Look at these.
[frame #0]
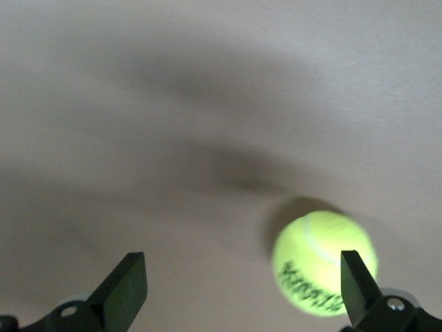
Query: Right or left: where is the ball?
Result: right
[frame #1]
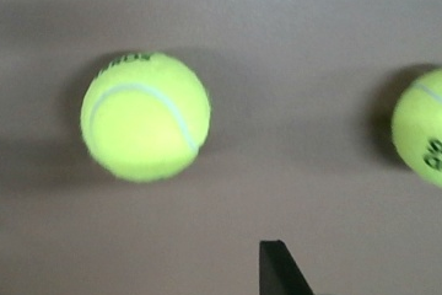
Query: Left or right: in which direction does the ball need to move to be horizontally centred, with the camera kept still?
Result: right
